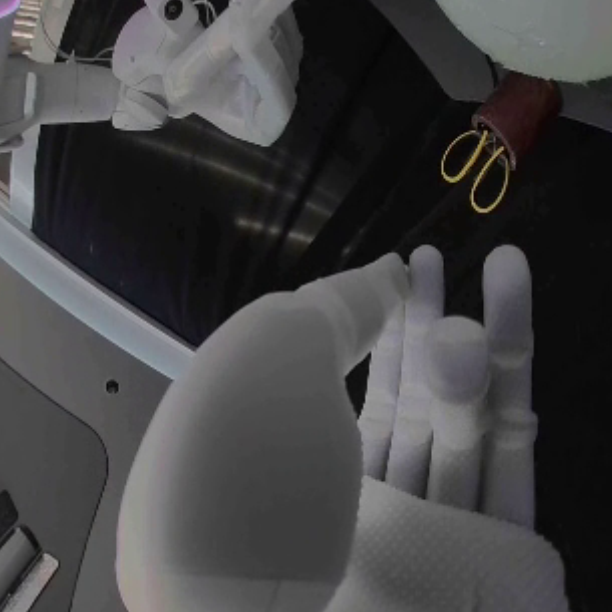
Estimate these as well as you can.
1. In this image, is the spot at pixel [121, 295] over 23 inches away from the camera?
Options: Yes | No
Yes
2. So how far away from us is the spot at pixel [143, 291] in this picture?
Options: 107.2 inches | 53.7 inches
53.7 inches
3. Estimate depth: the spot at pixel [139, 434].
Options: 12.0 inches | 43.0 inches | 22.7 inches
43.0 inches
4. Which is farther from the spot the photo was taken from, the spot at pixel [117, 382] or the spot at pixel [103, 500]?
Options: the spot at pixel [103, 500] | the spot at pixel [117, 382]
the spot at pixel [117, 382]
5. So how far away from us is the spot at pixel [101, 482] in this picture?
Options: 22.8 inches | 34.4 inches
34.4 inches
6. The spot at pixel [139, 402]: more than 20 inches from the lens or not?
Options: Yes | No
Yes
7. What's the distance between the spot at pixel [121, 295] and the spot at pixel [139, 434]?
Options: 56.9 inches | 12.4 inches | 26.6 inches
26.6 inches
